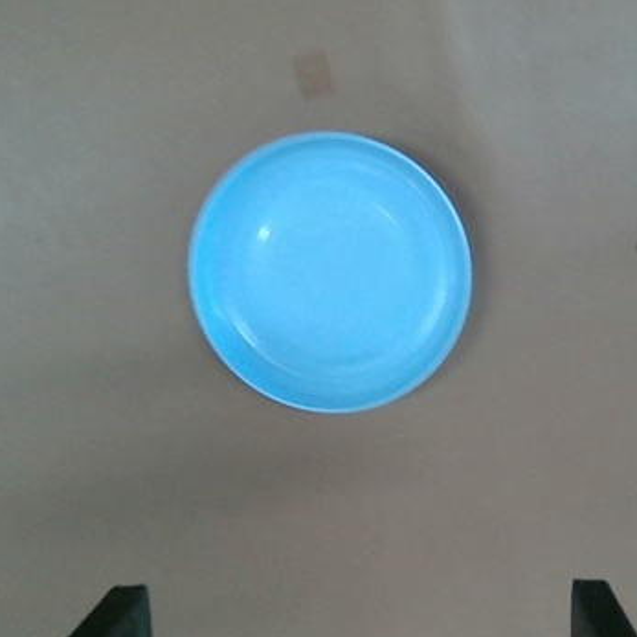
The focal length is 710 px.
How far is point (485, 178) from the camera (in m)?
0.51
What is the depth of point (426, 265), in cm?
51.6
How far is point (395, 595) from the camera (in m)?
0.57
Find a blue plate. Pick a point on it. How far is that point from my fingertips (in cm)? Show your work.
Where the fingertips would meet: pixel (364, 596), depth ~ 16.4 cm
Blue plate: pixel (333, 268), depth ~ 51.9 cm
Forward = object depth - fingertip depth = 51.9 - 16.4 = 35.5 cm
Right of the fingertips ~ -4.5 cm
Down from the fingertips ~ -10.5 cm
Straight-line distance = sqrt(forward**2 + right**2 + down**2) = sqrt(35.5**2 + (-4.5)**2 + (-10.5)**2) = 37.3 cm
